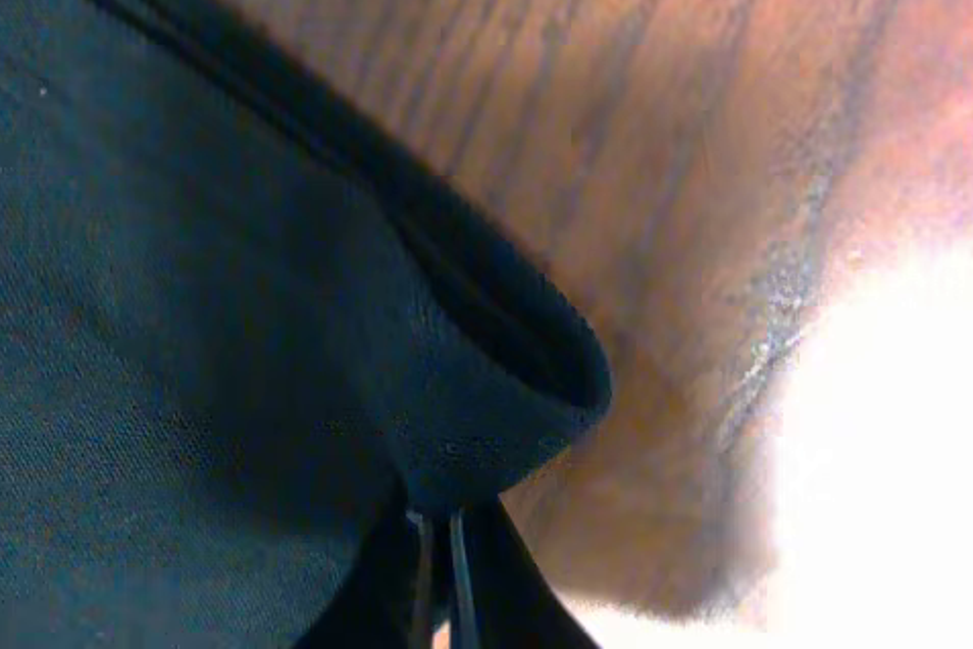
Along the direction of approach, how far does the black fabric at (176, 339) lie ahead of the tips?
Roughly 0.016 m
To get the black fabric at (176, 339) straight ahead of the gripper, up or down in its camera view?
Up
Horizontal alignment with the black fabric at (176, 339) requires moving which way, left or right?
Left
